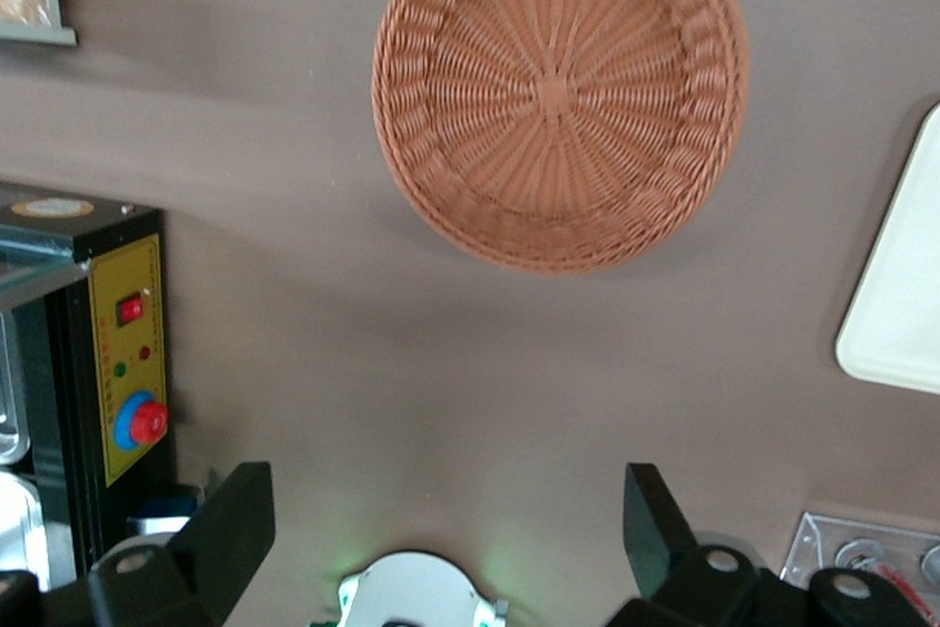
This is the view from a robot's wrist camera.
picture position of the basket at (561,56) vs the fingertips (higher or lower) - Higher.
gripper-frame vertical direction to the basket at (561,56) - Up.
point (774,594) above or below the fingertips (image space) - Below.
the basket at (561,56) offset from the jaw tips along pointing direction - 370 millimetres.
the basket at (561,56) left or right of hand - Right.
